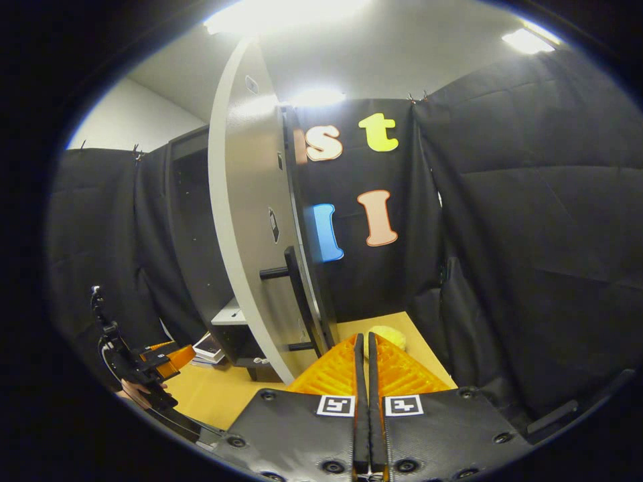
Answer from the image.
Input: between point (435, 106) and point (527, 235) which is further from camera
Output: point (435, 106)
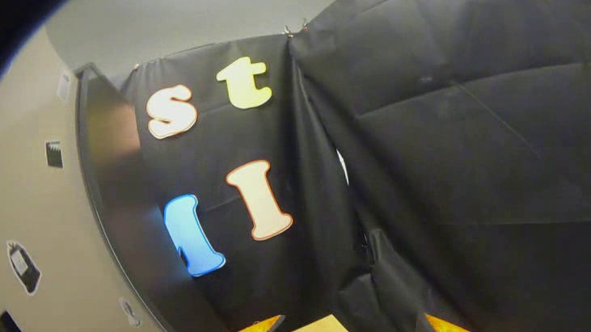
Input: between point (235, 267) and point (275, 158) which is further from camera
Output: point (275, 158)
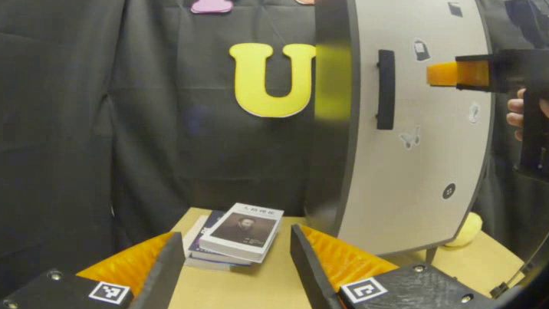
Input: between point (364, 70) and point (172, 78) which is further from camera
Output: point (172, 78)
